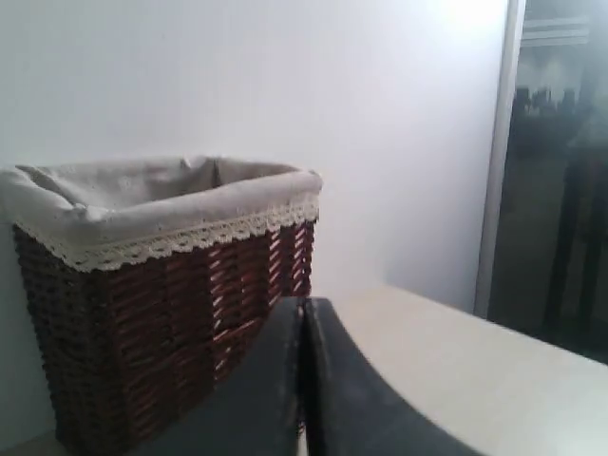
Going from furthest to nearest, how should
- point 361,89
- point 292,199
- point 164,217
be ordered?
point 361,89, point 292,199, point 164,217

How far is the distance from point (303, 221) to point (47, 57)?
0.366 meters

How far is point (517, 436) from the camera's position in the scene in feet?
2.128

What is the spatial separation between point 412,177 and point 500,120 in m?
0.359

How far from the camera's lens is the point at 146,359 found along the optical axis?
466mm

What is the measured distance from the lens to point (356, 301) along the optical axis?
1.067m

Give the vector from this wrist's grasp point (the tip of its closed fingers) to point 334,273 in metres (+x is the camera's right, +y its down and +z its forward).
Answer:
(0.070, 0.113, 0.901)

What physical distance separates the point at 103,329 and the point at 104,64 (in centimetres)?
35.2

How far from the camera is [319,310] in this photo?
0.107m

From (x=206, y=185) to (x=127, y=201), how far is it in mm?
130

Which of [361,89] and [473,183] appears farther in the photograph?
[473,183]

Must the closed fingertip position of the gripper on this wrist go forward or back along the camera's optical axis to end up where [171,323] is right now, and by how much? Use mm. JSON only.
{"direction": "forward", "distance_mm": 356}

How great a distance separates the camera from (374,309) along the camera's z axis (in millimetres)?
1030

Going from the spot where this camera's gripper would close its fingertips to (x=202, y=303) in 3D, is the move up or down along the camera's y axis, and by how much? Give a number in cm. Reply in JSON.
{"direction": "down", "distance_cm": 7.1}

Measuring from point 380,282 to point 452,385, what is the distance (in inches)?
15.61

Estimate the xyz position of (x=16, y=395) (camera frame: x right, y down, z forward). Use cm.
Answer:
(-37.4, 24.7, 61.7)

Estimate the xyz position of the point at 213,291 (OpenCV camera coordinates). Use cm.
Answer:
(-9.6, 9.1, 50.4)

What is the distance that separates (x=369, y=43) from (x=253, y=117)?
31.3 cm

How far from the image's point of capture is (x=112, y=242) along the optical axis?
0.421 metres

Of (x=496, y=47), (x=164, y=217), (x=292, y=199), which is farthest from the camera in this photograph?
(x=496, y=47)

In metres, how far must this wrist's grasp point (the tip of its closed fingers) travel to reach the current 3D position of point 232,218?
0.392

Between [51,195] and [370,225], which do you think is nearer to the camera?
[51,195]

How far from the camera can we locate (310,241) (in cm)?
61.7

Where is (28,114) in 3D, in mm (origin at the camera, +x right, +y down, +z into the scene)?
(-328, -111, 567)

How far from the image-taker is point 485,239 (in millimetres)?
1428

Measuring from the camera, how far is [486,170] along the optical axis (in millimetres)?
1369

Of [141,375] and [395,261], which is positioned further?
[395,261]
